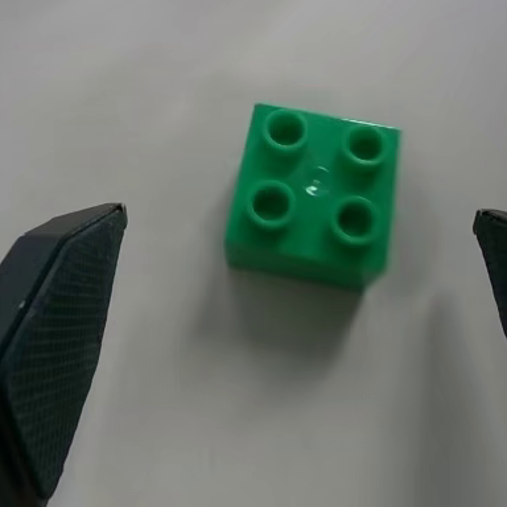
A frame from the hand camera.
Before the grasp: does the block fit within a 6 centimetres grip aperture? True or false?
True.
Compute the depth of the block in camera coordinates. Use a full sentence.
The block has a depth from the camera of 10.6 centimetres.
